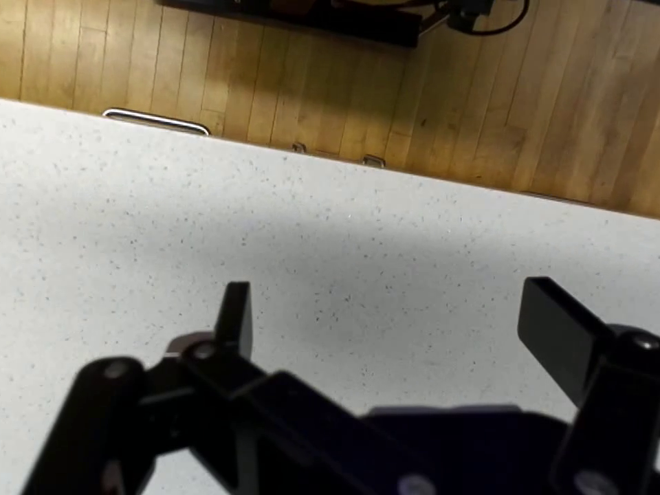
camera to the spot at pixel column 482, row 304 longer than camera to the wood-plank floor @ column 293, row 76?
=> nope
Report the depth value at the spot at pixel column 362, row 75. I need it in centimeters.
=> 123.0 cm
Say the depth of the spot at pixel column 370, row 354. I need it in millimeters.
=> 444 mm
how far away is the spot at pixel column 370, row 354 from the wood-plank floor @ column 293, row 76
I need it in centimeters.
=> 92.0 cm
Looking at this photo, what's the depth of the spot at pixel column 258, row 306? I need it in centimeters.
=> 41.5 cm
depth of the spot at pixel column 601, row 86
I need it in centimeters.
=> 134.6 cm
